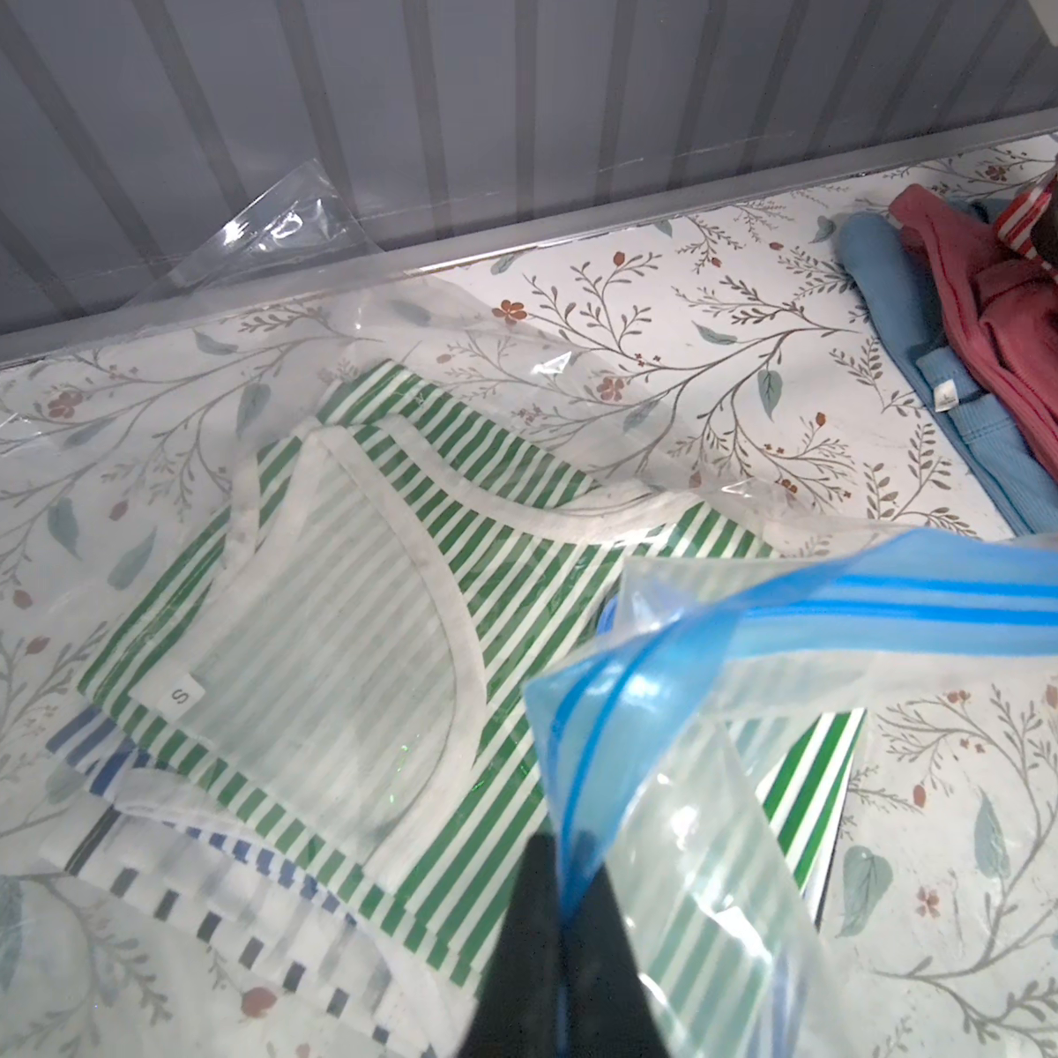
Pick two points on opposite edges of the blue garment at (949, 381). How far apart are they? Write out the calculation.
Real size ≈ 20.0 cm
Edges: (850, 217), (1040, 531)
Size in pixels = √((1040 − 850)² + (531 − 217)²) = 367 px
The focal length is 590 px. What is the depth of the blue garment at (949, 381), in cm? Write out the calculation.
Depth = focal length × real size / size in pixels = 590 × 20.0 / 367 = 32.2 cm
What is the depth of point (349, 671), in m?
0.25
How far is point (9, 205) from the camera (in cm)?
29.5
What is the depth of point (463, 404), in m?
0.31
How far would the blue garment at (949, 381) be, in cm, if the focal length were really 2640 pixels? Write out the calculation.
Depth = focal length × real size / size in pixels = 2640 × 20.0 / 367 = 143.9 cm
